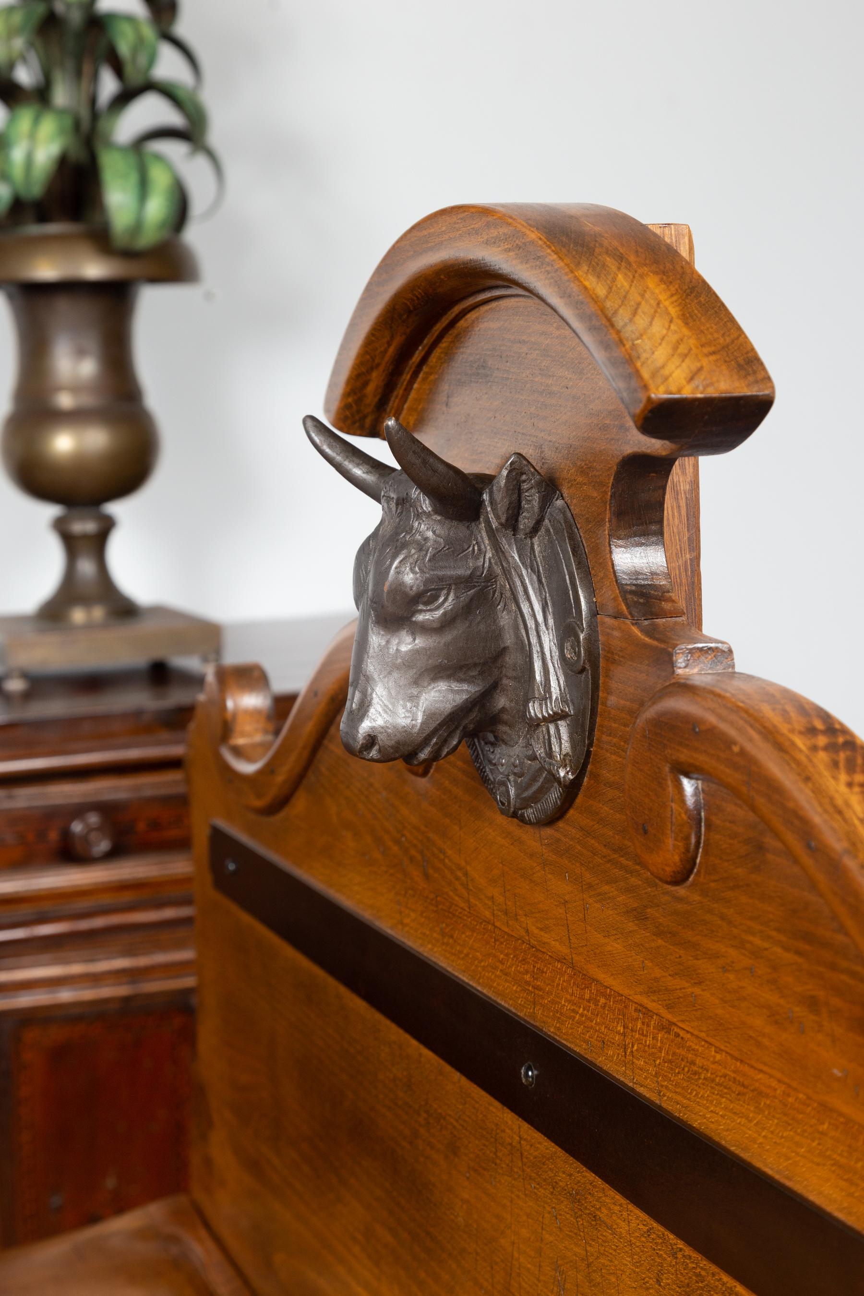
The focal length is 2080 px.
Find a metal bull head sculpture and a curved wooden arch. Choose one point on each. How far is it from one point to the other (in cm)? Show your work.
Metal bull head sculpture: at (470, 622), depth ≈ 83.4 cm
Curved wooden arch: at (594, 301), depth ≈ 74.9 cm
Gap in the image plane ≈ 12.2 cm
Depth gap = 83.4 - 74.9 = 8.5 cm
Total distance = sqrt(gap in the image plane^2 + depth gap^2) = sqrt(12.2^2 + 8.5^2) = 14.9 cm
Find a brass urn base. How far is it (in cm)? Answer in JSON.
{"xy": [86, 573], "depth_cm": 180.4}
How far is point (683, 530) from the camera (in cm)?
81.7
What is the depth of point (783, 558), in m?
2.022
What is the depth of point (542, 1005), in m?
0.859
